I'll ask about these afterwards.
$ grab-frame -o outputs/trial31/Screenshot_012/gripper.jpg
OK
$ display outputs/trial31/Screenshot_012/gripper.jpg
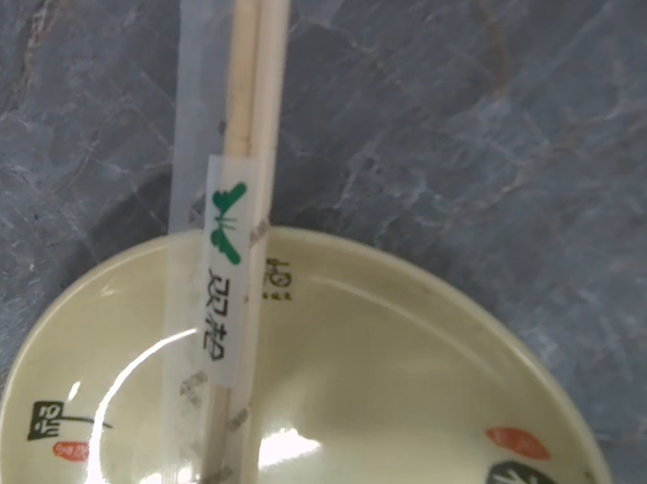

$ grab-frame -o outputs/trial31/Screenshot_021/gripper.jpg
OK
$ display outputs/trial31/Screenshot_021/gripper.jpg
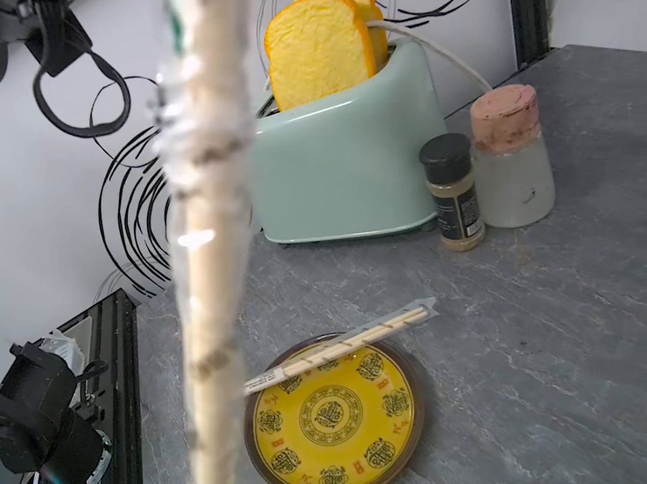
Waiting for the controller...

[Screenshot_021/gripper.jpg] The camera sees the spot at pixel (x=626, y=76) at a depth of 23.9 inches.
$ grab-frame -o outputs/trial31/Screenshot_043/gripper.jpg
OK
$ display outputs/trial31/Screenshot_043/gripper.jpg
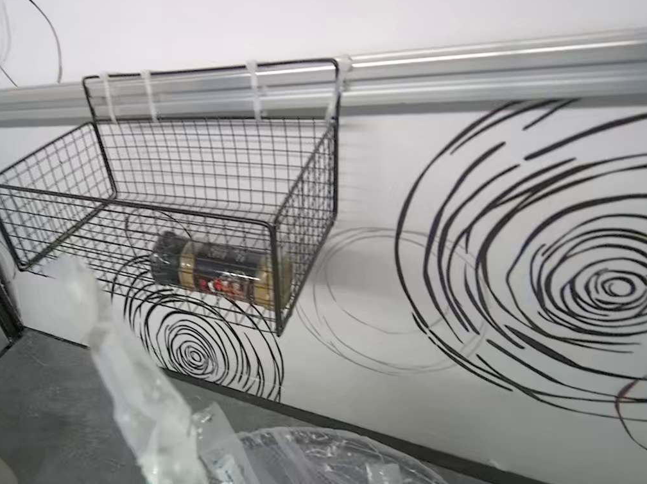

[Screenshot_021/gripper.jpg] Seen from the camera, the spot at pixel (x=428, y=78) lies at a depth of 18.6 inches.
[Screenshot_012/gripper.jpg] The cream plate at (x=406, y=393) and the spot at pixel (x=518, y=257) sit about 1.4 inches from each other.
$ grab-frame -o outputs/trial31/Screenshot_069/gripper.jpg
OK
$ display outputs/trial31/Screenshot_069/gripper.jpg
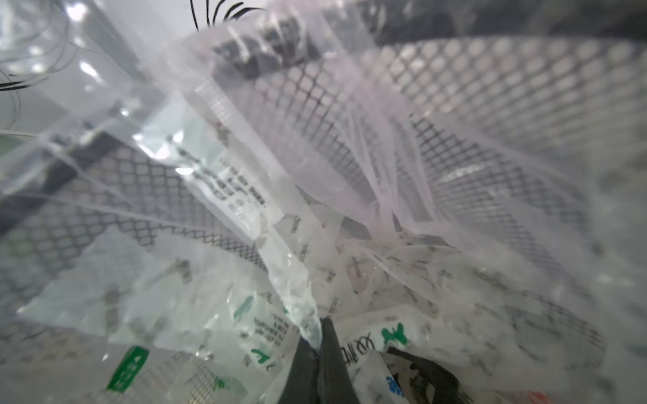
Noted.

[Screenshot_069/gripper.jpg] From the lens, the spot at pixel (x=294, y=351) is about 5.0 inches away.
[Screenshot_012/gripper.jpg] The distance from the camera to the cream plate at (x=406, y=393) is 4.1 inches.
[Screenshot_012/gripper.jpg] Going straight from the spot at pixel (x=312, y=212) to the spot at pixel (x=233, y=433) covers 2.1 inches.
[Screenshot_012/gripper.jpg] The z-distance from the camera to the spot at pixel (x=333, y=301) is 3.8 inches.
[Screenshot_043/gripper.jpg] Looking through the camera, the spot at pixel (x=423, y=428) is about 22.6 inches away.
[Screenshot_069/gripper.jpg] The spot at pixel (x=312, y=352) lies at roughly 2.9 inches from the camera.
